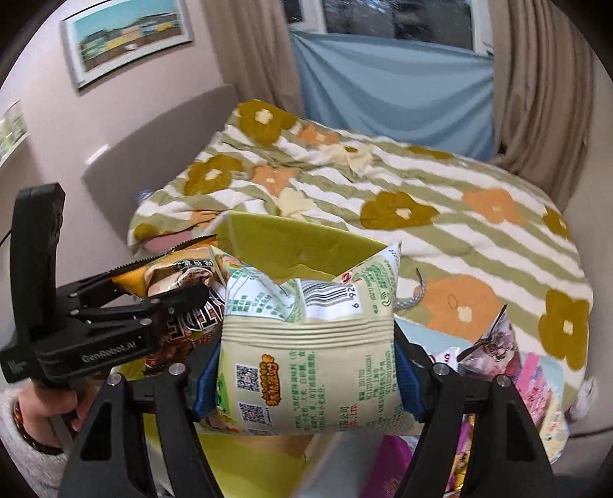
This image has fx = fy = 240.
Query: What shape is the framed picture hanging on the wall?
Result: Rectangular
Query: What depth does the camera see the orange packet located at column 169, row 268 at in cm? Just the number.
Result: 18.9
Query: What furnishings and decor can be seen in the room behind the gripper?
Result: A bed with a quilt, a headboard, curtains, a window and a framed picture
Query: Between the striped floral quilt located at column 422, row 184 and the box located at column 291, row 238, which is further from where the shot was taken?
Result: striped floral quilt
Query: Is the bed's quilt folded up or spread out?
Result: The quilt is spread out over the bed.
